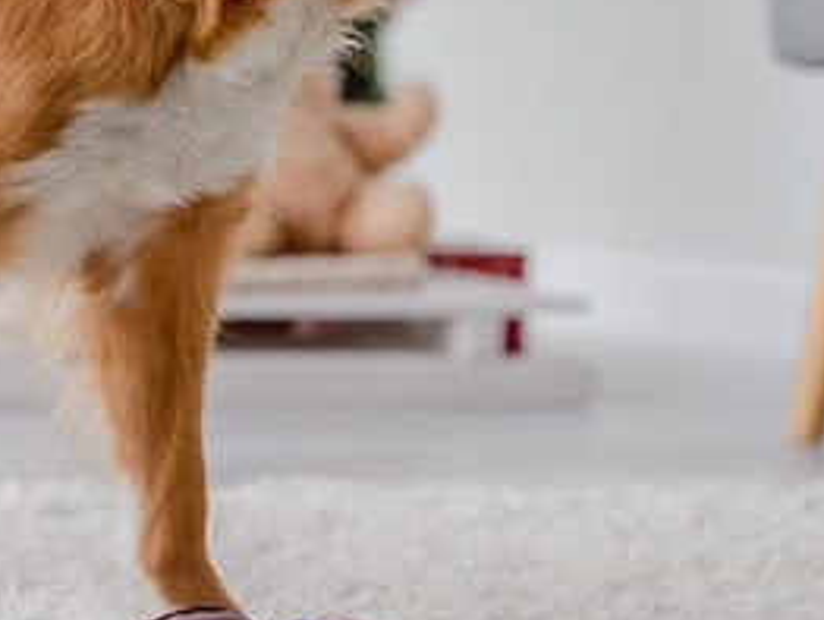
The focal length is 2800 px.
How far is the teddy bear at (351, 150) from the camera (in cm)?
421.5
